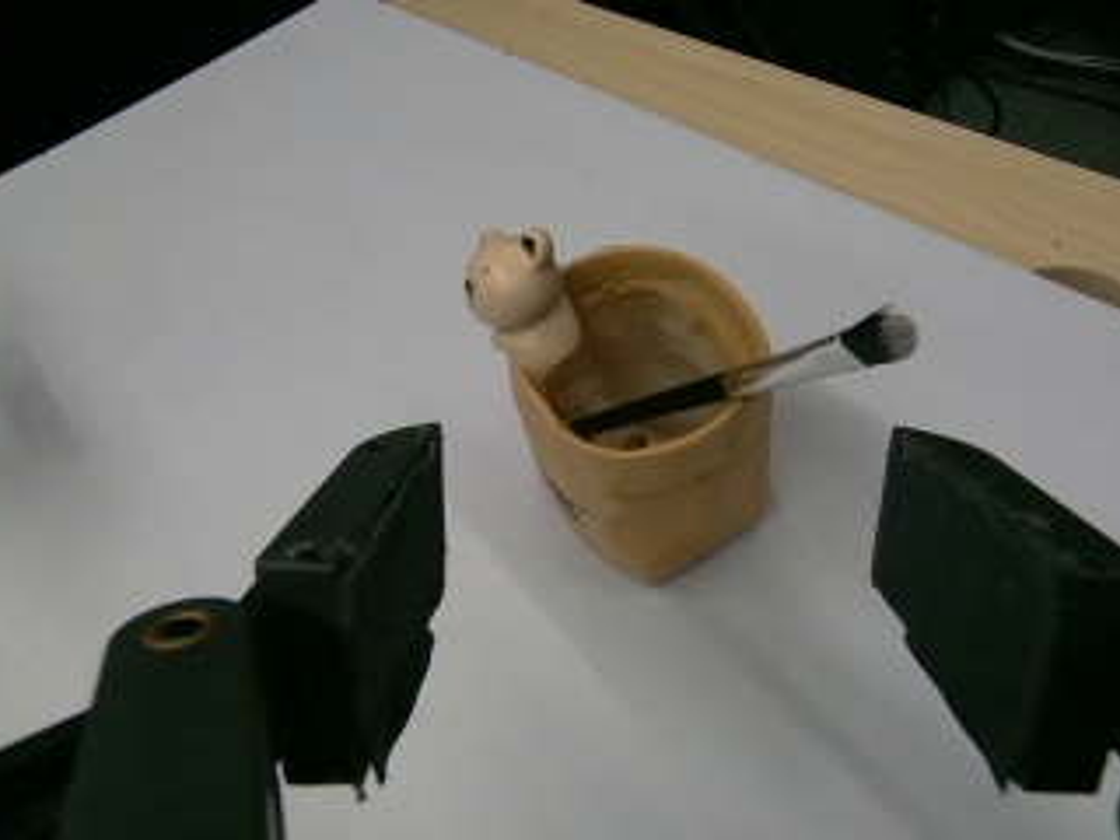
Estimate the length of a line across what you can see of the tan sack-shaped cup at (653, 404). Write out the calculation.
Actual size: about 9.5 cm
Edge pixels: (585, 256), (719, 545)
Apparent size = sqrt((719 - 585)^2 + (545 - 256)^2) = 319 px
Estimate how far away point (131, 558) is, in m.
0.29
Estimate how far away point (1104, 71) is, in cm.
135.8
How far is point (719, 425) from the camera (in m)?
0.18
